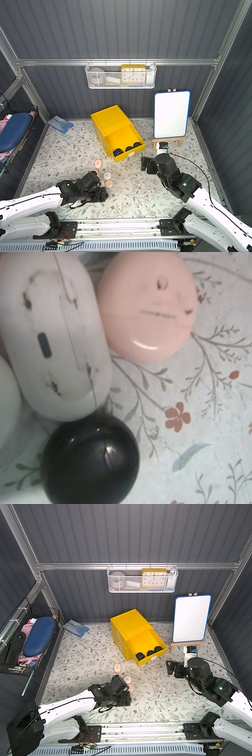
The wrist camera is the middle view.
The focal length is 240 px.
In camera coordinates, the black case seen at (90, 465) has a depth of 10.5 centimetres.
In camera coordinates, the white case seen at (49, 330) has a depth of 8.4 centimetres.
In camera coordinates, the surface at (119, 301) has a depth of 9.7 centimetres.
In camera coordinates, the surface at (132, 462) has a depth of 11.5 centimetres.
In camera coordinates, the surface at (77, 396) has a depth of 9.3 centimetres.
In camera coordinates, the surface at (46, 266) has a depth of 8.0 centimetres.
